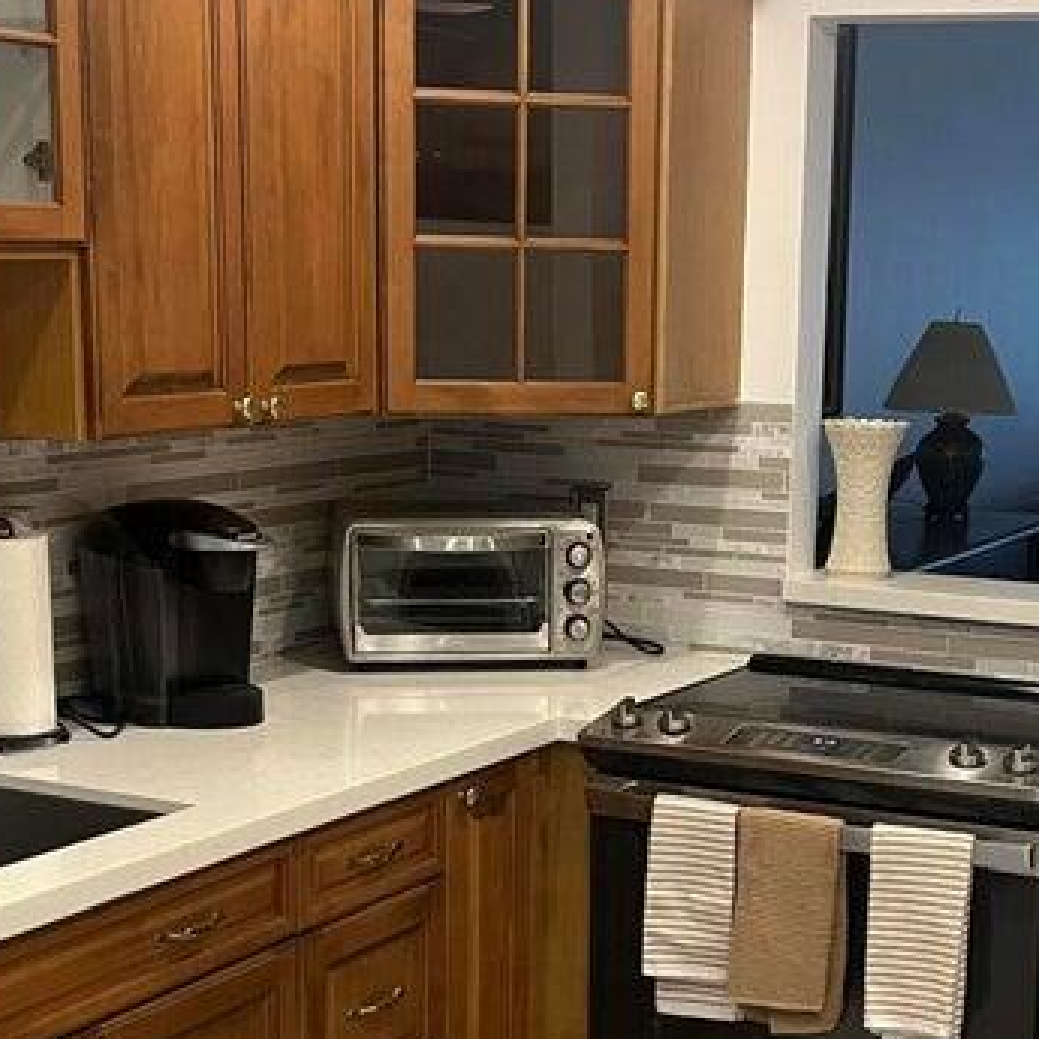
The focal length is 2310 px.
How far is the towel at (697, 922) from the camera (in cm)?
350.9
